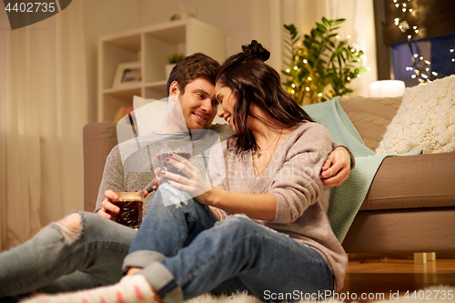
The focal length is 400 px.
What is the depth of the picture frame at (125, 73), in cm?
325.4
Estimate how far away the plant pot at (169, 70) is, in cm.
306.2
